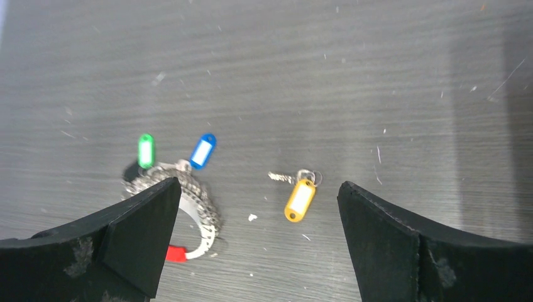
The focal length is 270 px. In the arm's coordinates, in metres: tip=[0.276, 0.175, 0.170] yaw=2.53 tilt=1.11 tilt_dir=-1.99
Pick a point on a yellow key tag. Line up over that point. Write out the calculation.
Yellow key tag: at (302, 195)
Spot straight below the gripper: (311, 197)
Error right in the image: about -0.010 m
Error up in the image: about 0.003 m
Image right, in the arm's axes = (cos(yaw), sin(yaw)) = (cos(2.53), sin(2.53)) = (-0.819, 0.574)
Image up, in the arm's axes = (-sin(yaw), cos(yaw)) = (-0.574, -0.819)
Move = error right * image right + error up * image up = -0.010 * (-0.819, 0.574) + 0.003 * (-0.574, -0.819) = (0.006, -0.008) m
Target = tip + move = (0.276, 0.175) + (0.006, -0.008) = (0.282, 0.167) m
Length of the move = sqrt(0.006^2 + (-0.008)^2) = 0.010 m
Lined up before the move (within 0.02 m)? 0.010 < 0.02, so yes
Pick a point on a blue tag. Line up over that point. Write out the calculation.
Blue tag: at (206, 145)
Spot straight below the gripper: (311, 197)
Error right in the image: about -0.129 m
Error up in the image: about 0.068 m
Image right, in the arm's axes = (cos(yaw), sin(yaw)) = (cos(2.53), sin(2.53)) = (-0.819, 0.574)
Image up, in the arm's axes = (-sin(yaw), cos(yaw)) = (-0.574, -0.819)
Move = error right * image right + error up * image up = -0.129 * (-0.819, 0.574) + 0.068 * (-0.574, -0.819) = (0.067, -0.130) m
Target = tip + move = (0.276, 0.175) + (0.067, -0.130) = (0.343, 0.045) m
Length of the move = sqrt(0.067^2 + (-0.130)^2) = 0.146 m
Lined up before the move (within 0.02 m)? 0.146 >= 0.02, so no
